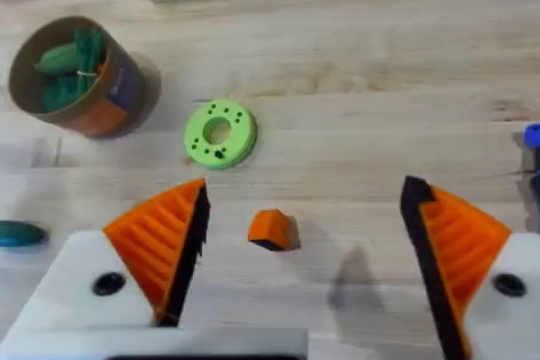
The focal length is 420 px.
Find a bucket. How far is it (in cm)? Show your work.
Pixel: (106, 109)
Opposite edges: (30, 37), (121, 128)
Size in the image = √((121 - 30)² + (128 - 37)²) = 129 px
Real size ≈ 15.6 cm
Distance from the camera = focal length · real size / size in the image = 420 · 15.6 / 129 = 50.8 cm
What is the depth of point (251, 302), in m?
0.46
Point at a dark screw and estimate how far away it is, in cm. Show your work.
Pixel: (109, 282)
Opposite edges: (94, 284), (123, 284)
Size in the image = 123 - 94 = 29 px
Real size ≈ 1.1 cm
Distance from the camera = focal length · real size / size in the image = 420 · 1.1 / 29 = 15.9 cm
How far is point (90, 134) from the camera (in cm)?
54.5
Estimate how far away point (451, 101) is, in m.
0.48
